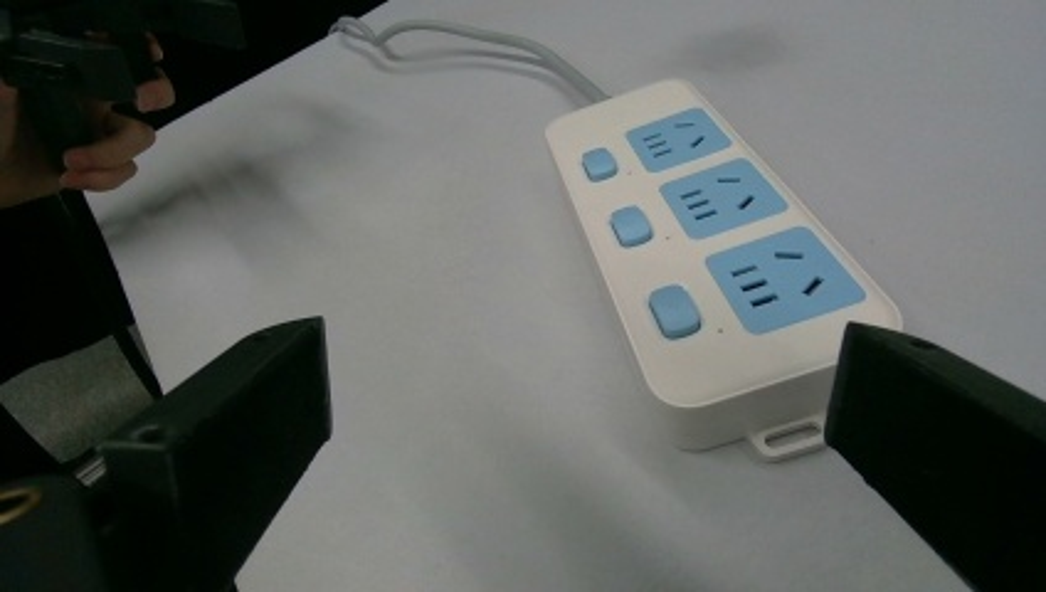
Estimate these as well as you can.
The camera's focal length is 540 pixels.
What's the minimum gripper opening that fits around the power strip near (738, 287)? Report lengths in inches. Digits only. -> 2.7
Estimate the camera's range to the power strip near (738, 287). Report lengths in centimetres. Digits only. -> 16.1
